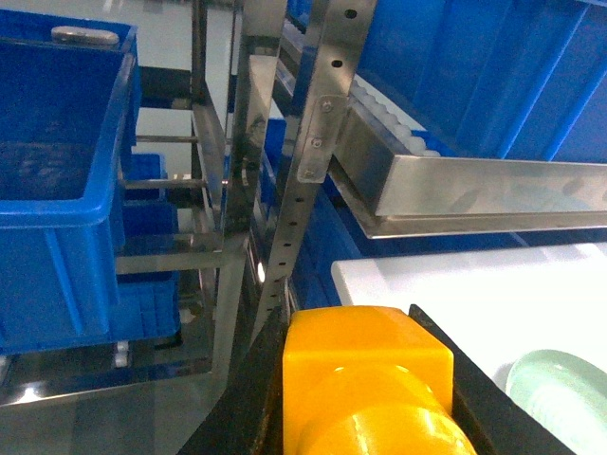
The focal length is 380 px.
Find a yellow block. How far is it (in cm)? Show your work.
Position in the image: (367, 376)
Edges: (284, 381), (451, 381)
Apparent span = 451 − 284 = 167 px
Actual span ≈ 3.0 cm
Distance from the camera = focal length × actual span ÷ apparent span = 380 × 3.0 ÷ 167 = 6.8 cm
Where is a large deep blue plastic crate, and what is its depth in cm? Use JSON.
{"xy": [77, 296], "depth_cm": 35.4}
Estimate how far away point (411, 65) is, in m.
0.50
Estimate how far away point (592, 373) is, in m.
0.44
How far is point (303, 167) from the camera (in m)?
0.51
